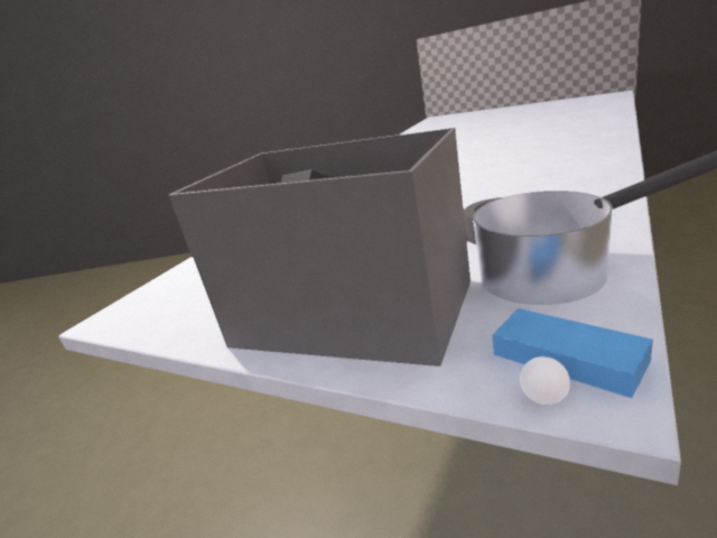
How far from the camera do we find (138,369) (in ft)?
7.017

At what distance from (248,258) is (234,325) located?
0.371 ft

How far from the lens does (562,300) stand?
56.1 cm

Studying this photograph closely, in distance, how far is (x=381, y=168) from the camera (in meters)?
0.628

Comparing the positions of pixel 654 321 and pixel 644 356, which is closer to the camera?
pixel 644 356

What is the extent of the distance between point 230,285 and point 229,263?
31 millimetres

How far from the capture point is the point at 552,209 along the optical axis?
66.7 centimetres

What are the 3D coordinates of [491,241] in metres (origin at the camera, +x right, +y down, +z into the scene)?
(0.169, -0.035, 0.573)

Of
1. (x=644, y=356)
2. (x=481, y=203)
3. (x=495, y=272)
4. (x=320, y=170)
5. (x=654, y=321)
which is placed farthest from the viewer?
(x=481, y=203)

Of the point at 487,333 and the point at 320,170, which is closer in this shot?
the point at 487,333

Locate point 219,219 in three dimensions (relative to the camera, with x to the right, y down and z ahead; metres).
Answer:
(-0.161, -0.057, 0.520)

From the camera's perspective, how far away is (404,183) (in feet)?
1.363

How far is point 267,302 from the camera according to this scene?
0.553 meters

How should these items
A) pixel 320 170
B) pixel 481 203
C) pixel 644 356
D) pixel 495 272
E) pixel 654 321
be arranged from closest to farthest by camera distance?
pixel 644 356
pixel 654 321
pixel 495 272
pixel 320 170
pixel 481 203

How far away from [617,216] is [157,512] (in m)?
1.465

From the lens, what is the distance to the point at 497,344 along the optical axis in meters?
0.487

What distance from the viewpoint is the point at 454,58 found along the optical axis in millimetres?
2056

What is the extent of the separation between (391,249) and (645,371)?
270mm

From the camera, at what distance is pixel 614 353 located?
42.3 centimetres

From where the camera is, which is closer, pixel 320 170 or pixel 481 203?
pixel 320 170

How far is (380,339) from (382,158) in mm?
256

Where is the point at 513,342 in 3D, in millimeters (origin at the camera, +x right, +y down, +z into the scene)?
(162, 77, 471)

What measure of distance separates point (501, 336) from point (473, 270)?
0.220 metres
